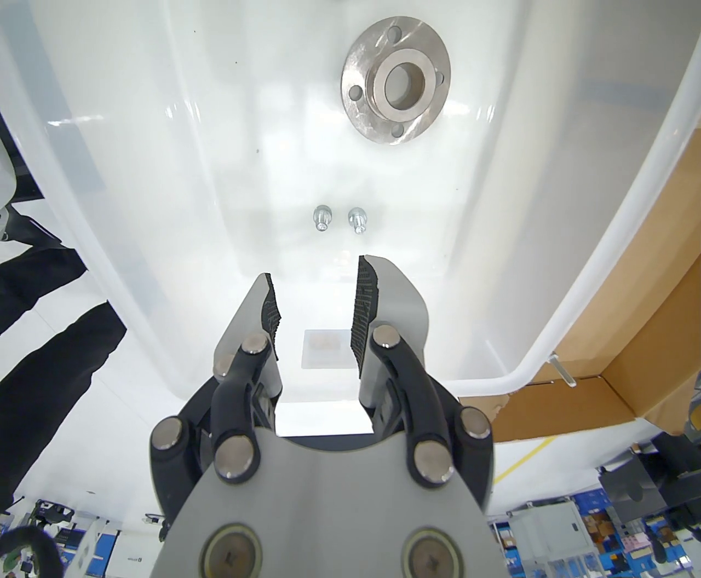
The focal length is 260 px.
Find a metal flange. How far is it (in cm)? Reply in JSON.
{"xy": [400, 47], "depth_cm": 11.4}
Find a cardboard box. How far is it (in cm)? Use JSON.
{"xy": [609, 344], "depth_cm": 28.0}
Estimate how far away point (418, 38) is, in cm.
11.6
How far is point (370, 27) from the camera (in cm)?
11.5
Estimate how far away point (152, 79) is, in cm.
13.3
